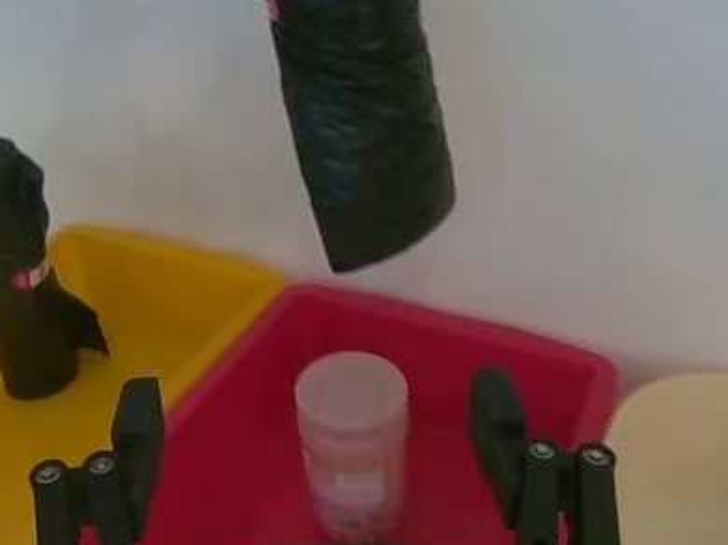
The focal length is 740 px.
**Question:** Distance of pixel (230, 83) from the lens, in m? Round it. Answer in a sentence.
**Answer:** From the lens, pixel (230, 83) is about 0.40 m away.

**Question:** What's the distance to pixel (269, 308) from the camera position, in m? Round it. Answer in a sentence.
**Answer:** The photo places pixel (269, 308) at a depth of 0.41 m.

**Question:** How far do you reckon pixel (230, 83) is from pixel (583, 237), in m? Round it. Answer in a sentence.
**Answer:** Taking depth into account, pixel (230, 83) and pixel (583, 237) are 0.20 m apart.

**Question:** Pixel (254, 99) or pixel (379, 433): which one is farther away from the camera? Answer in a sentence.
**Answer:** Of the pair pixel (254, 99) and pixel (379, 433), the one farther out is pixel (254, 99).

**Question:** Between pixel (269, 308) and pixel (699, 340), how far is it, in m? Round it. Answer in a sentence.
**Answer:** The real-world distance between pixel (699, 340) and pixel (269, 308) is approximately 0.21 m.

